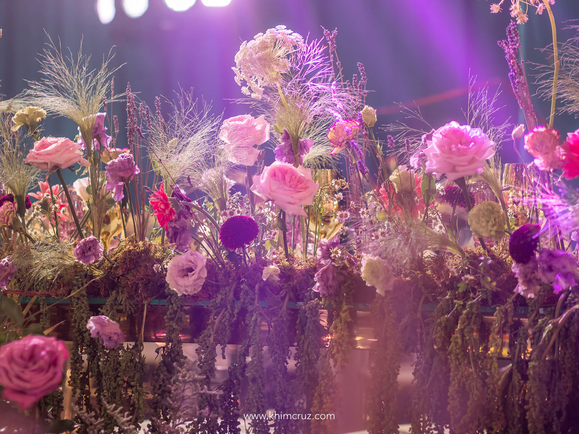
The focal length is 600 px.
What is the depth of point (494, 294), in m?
0.74
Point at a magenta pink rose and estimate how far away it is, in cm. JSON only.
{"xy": [457, 151], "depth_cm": 71.6}
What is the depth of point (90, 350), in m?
0.83
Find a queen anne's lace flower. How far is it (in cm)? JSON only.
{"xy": [264, 59], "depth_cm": 82.3}
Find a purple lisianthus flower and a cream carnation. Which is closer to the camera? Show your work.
Purple lisianthus flower: at (120, 173), depth ≈ 81.8 cm
Cream carnation: at (377, 274), depth ≈ 72.1 cm
Depths: 72.1 < 81.8
Closer to the camera: cream carnation
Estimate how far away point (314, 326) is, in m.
0.77
